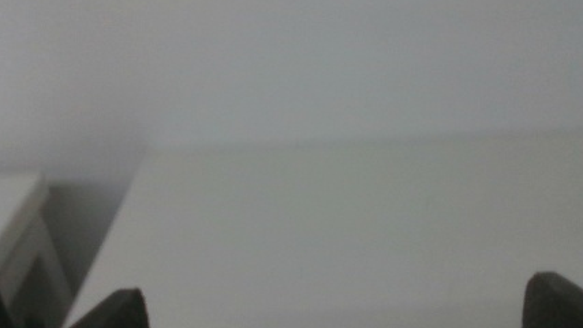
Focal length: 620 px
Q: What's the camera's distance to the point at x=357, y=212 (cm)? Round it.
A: 57 cm
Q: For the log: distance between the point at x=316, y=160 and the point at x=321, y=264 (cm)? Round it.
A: 17 cm
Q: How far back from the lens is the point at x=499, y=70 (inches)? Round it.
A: 24 in
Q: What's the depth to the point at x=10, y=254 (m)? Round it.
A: 0.61 m
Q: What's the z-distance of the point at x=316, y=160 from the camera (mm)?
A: 654 mm
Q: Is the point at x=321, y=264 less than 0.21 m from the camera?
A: no
